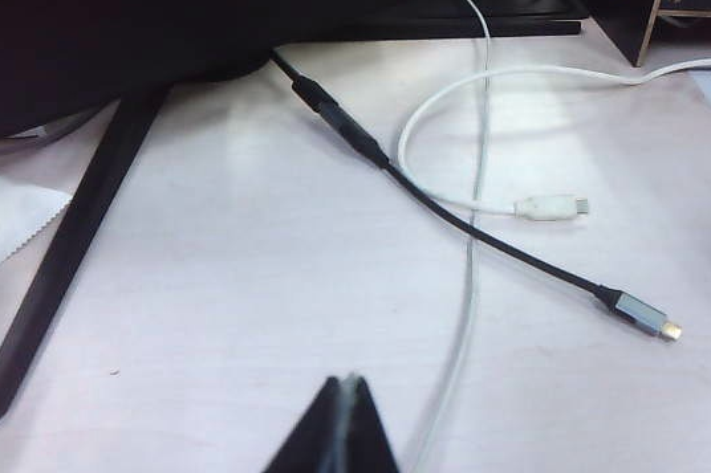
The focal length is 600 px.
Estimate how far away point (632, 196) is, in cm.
33.8
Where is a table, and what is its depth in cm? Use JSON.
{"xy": [239, 276], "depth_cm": 28.3}
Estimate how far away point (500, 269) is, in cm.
29.0
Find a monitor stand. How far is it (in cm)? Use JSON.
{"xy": [65, 236], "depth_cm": 29.1}
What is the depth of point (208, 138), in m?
0.37
